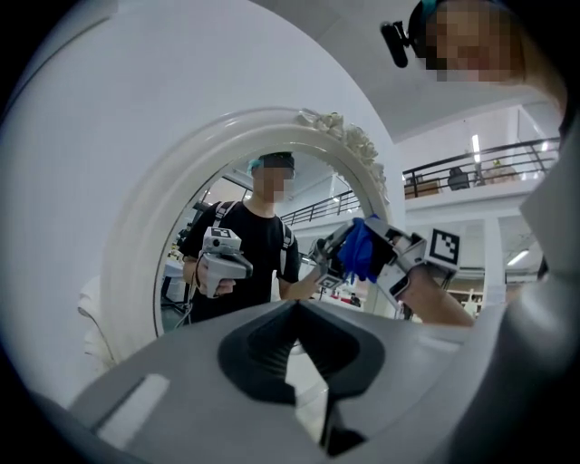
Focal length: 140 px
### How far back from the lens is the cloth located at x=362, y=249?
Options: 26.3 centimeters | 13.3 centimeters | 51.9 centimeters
26.3 centimeters

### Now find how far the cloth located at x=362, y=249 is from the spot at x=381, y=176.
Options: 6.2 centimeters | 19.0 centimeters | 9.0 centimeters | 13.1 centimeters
19.0 centimeters

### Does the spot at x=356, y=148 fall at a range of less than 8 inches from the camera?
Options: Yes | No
No

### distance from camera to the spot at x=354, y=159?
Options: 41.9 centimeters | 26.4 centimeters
26.4 centimeters

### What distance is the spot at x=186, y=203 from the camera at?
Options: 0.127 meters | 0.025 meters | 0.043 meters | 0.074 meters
0.127 meters

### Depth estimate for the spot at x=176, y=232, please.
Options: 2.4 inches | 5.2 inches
5.2 inches

